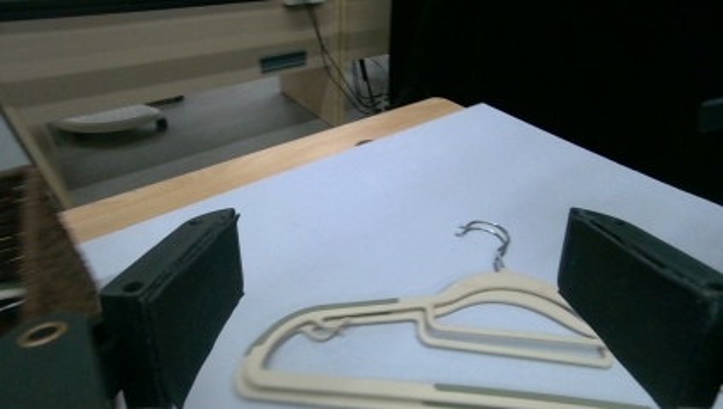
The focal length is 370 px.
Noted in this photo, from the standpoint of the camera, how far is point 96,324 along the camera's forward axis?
0.197ft

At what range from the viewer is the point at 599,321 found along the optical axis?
8.1cm

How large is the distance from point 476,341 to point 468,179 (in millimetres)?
238

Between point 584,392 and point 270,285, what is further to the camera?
point 270,285

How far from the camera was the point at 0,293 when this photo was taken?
276 mm

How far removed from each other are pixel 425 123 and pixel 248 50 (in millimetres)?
1075

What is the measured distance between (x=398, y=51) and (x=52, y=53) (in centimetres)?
115.1

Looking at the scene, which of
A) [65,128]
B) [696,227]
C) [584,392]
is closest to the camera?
[584,392]

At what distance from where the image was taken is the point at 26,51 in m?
1.039

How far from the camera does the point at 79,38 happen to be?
43.03 inches

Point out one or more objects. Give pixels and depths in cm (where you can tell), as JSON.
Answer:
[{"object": "tabletop", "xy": [367, 181], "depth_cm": 46.7}, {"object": "hangers", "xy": [427, 329]}]

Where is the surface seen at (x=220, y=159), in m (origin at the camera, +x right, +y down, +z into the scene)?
(-0.615, -0.198, 1.608)

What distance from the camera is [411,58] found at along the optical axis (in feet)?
4.792

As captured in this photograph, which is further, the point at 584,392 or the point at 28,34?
the point at 28,34

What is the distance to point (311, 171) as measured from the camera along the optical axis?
0.479 m

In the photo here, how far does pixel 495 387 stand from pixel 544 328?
7.7cm

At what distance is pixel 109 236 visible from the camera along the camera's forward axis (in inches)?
14.66

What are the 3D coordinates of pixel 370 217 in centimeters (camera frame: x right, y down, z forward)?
(1.0, 1.4, 41.5)
